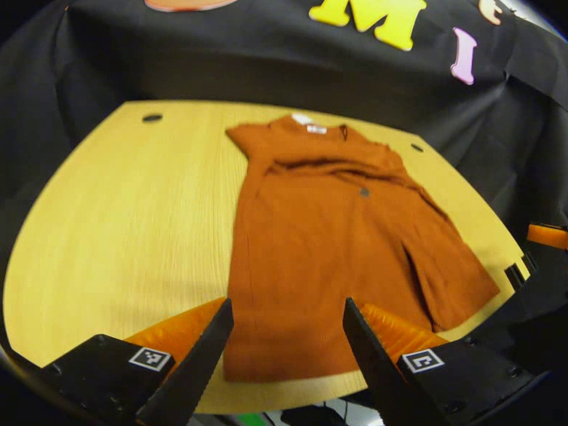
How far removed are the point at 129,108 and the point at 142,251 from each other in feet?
1.846

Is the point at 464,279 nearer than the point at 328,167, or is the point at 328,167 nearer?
the point at 464,279

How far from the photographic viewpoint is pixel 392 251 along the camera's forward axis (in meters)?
0.274

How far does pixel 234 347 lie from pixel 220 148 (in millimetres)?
371

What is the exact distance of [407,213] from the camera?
1.125ft

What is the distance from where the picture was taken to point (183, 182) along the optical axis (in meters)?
0.323

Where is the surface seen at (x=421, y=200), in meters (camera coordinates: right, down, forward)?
(0.262, -0.026, 0.390)

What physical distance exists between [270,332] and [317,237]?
0.455ft

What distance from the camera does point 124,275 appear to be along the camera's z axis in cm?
19.8

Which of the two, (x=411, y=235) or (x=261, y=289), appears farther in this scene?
(x=411, y=235)

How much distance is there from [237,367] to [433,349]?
16.1 cm

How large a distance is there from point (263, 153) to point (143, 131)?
297 mm

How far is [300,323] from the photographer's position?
0.638ft

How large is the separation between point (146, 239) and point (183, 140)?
0.265 metres

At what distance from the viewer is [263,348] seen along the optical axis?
17.2cm

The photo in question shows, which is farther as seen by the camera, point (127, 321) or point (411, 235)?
point (411, 235)

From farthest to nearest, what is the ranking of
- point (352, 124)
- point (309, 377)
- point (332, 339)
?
point (352, 124)
point (332, 339)
point (309, 377)

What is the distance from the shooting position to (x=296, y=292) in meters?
0.219

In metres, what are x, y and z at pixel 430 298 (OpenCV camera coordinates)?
(0.169, 0.115, 0.216)

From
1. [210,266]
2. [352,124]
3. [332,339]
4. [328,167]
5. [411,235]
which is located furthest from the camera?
[352,124]

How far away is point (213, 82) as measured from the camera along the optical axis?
1.725 feet

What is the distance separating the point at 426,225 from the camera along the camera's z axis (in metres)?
0.333

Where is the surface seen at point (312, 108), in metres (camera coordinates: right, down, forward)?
(0.086, -0.369, 0.651)
